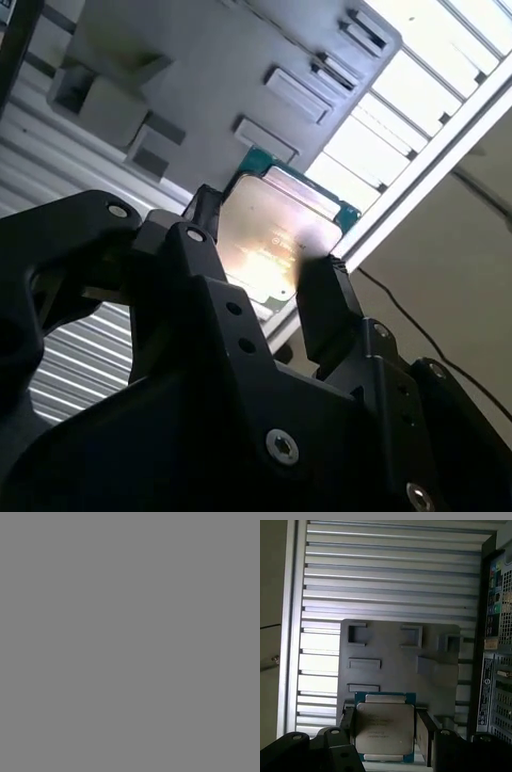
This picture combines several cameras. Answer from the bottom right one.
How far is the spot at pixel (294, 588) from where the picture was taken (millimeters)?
394 mm

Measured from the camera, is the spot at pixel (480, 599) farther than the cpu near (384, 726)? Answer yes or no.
yes

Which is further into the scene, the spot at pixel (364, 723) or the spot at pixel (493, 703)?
the spot at pixel (493, 703)

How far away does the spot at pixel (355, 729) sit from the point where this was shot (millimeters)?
155 mm

